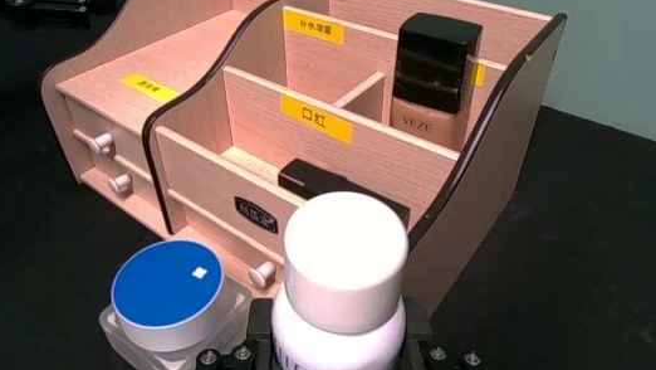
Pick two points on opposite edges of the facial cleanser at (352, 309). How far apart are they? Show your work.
Physical size ≈ 3.8 cm
Edge pixels: (273, 306), (404, 311)
Size in the image = √((404 − 273)² + (311 − 306)²) = 131 px
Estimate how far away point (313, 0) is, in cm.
35.6
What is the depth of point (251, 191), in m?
0.249
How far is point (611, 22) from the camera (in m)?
0.405
